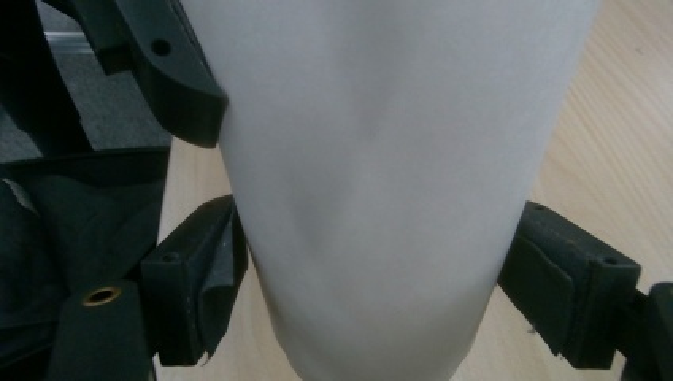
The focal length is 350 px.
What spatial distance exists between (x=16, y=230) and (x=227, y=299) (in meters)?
0.244

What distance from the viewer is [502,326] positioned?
17.5 cm

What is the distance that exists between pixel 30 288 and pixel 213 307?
21.2 centimetres

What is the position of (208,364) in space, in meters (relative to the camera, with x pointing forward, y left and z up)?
(0.155, 0.058, -0.079)

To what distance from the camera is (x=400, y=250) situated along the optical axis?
0.063 meters

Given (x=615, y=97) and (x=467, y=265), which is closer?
(x=467, y=265)

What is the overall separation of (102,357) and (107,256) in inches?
9.43

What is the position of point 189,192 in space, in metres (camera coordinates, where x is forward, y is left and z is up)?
(0.196, 0.083, -0.001)

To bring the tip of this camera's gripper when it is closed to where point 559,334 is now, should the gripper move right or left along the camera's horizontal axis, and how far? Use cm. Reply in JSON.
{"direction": "right", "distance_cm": 3.9}

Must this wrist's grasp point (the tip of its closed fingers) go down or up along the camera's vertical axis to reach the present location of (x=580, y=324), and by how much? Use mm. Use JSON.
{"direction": "down", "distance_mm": 20}

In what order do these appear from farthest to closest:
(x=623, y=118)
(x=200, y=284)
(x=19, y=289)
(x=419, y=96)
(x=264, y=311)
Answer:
1. (x=623, y=118)
2. (x=19, y=289)
3. (x=264, y=311)
4. (x=200, y=284)
5. (x=419, y=96)

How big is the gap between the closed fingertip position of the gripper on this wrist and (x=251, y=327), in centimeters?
9.3

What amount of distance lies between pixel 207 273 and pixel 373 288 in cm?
3.5

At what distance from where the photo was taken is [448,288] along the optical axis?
70 mm

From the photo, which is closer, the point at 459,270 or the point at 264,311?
the point at 459,270

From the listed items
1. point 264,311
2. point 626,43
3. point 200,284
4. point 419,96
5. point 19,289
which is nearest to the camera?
point 419,96

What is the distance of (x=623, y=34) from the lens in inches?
12.38

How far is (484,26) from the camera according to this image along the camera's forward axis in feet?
0.144

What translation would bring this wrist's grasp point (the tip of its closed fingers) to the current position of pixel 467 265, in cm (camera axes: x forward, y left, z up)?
(-4.4, -1.7, -0.8)

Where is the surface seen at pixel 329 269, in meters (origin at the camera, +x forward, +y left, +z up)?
(0.068, 0.001, -0.015)

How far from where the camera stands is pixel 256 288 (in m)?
0.173

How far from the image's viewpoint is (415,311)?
0.071 meters

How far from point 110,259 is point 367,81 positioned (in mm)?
268

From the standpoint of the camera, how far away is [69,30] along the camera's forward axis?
1.132 m

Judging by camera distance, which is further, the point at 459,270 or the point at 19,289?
the point at 19,289

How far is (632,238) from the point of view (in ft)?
0.680

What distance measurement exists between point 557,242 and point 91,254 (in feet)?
0.951
